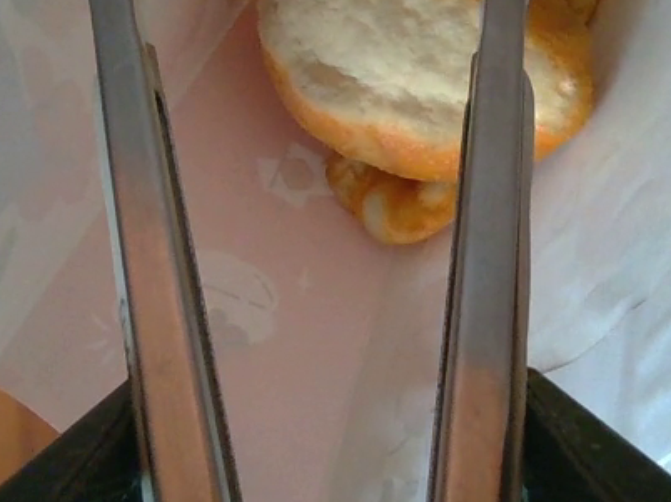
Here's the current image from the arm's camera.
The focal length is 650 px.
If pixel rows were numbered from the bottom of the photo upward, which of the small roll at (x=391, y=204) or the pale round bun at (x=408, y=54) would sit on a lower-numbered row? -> The small roll.
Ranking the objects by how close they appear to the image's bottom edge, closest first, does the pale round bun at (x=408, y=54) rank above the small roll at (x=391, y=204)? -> No.
